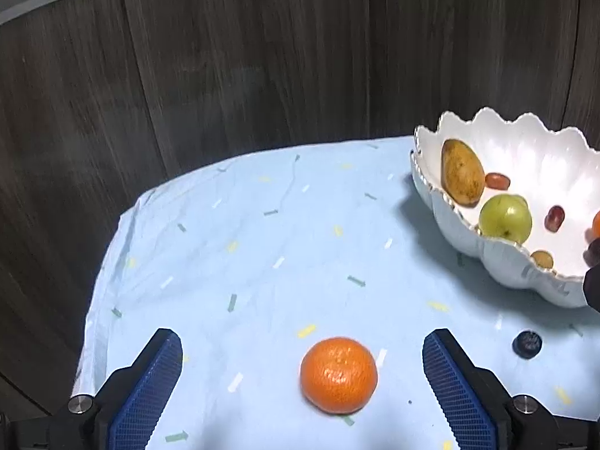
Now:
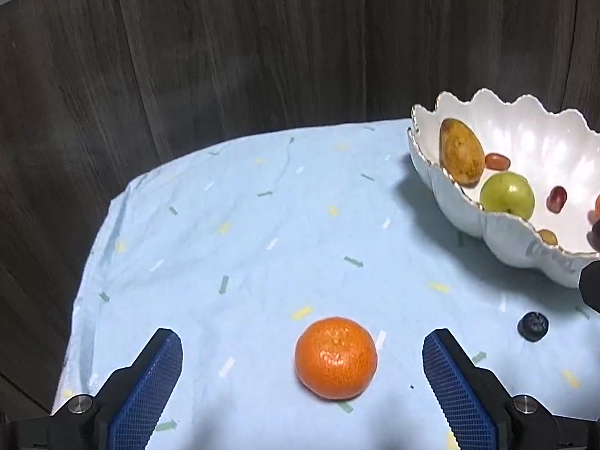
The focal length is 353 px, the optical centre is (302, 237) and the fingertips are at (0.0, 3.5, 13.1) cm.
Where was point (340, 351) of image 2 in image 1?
[343, 370]
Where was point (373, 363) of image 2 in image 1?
[374, 380]
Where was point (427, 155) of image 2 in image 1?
[429, 177]
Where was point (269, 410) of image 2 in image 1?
[275, 423]
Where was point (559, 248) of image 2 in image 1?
[553, 272]
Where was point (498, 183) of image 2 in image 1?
[497, 205]
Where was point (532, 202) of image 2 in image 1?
[529, 223]
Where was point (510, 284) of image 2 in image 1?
[507, 304]
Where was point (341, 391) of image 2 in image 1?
[343, 406]
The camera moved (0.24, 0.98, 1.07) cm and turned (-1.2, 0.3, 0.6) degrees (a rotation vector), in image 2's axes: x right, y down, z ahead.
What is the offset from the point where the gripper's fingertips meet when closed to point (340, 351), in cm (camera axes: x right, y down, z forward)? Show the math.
Match in image 1: (343, 370)
Lens distortion: too large to triangulate
Depth ≈ 17.1 cm
Right of the camera ≈ 1.9 cm
Down from the camera ≈ 5.8 cm
From the fingertips = (right, down, depth) − fingertips = (1.9, 5.8, 17.1) − (0.0, 3.5, 13.1) = (1.9, 2.3, 4.0) cm
If I closed now, would that point be between the fingertips? no
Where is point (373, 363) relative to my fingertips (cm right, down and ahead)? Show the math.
Match in image 1: (374, 380)
Lens distortion: small
With the camera's turn undone = (374, 380) rotated by (1.2, -0.3, -0.6) degrees = (373, 371)
Shift in y = 371 − 363 = 8 px, too small to triangulate
Depth ≈ 17.7 cm
Right of the camera ≈ 3.8 cm
Down from the camera ≈ 6.7 cm
From the fingertips = (right, down, depth) − fingertips = (3.8, 6.7, 17.7) − (0.0, 3.5, 13.1) = (3.8, 3.2, 4.6) cm
If I closed now, would that point be between the fingertips? no
